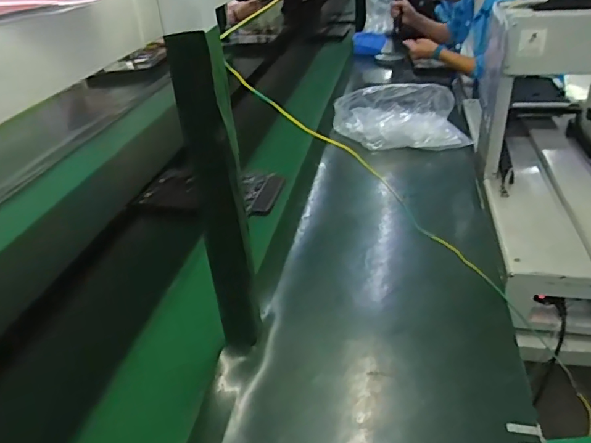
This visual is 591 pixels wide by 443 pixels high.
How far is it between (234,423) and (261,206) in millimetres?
466

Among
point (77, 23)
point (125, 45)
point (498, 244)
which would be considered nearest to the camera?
point (77, 23)

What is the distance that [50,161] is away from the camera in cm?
127.8

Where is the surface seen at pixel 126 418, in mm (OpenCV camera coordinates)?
(-207, 240, 595)

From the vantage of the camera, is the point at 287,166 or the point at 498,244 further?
the point at 287,166

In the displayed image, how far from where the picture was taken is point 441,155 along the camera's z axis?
1.101 metres

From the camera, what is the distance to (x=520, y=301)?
2.941 feet

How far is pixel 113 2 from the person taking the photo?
14.46 inches

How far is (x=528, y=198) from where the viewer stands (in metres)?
0.951

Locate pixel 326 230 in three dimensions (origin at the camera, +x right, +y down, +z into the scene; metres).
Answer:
(0.056, 0.017, 0.881)

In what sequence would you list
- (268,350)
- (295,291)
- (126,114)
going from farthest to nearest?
1. (126,114)
2. (295,291)
3. (268,350)

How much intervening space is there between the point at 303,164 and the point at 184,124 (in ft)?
2.026

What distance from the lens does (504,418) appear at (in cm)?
57.3

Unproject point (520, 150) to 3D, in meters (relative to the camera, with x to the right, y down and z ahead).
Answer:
(0.515, -0.164, 1.096)

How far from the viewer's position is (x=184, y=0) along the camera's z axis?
16.40 inches

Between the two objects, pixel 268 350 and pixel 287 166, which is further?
pixel 287 166

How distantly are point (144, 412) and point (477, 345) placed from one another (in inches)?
17.10

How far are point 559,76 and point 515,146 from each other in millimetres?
306

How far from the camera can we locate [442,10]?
5.776 ft

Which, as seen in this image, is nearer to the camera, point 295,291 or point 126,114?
point 295,291

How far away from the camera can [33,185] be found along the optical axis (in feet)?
3.811

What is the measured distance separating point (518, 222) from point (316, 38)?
1.324m

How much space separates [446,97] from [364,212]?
402 mm
